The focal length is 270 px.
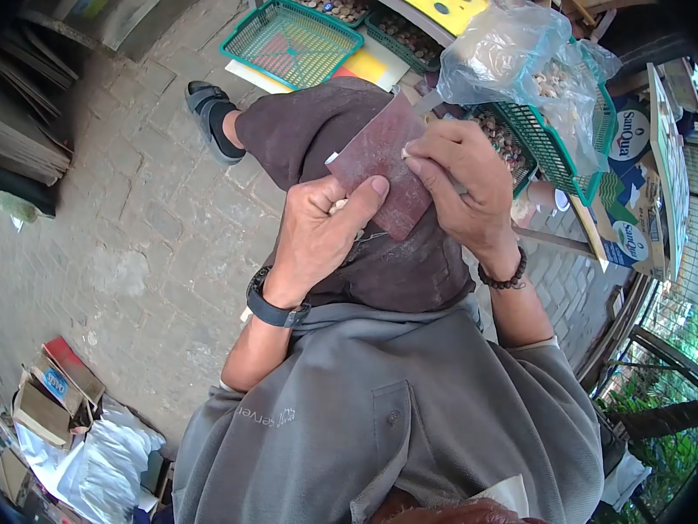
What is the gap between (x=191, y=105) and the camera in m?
0.482

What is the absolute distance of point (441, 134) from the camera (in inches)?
7.30

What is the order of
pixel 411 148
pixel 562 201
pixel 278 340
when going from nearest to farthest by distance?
pixel 411 148, pixel 278 340, pixel 562 201

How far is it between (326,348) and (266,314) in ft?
0.256

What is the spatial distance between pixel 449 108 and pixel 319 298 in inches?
26.26

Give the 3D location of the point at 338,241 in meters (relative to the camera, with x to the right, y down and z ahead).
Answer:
(-0.008, -0.016, 0.207)

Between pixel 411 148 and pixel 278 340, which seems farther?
pixel 278 340

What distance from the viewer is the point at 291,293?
9.31 inches

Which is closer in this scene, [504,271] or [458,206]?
[458,206]

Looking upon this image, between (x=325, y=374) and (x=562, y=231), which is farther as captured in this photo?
(x=562, y=231)

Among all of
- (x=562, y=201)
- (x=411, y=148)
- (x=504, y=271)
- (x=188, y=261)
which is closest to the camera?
(x=411, y=148)

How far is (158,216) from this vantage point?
77.0 cm

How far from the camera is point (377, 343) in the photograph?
30.7 cm

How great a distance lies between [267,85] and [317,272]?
1.838ft

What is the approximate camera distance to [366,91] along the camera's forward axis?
0.688 feet

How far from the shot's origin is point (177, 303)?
847 mm

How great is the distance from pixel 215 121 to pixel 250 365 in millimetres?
516

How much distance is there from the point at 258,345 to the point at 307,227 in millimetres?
143

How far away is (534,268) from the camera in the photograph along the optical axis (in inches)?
42.95

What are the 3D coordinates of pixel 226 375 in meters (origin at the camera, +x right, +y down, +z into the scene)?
(-0.157, 0.146, 0.297)

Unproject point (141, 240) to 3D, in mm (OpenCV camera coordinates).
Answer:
(-768, -83, 775)

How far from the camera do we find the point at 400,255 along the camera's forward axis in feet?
0.920

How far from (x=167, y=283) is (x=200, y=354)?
0.316 meters
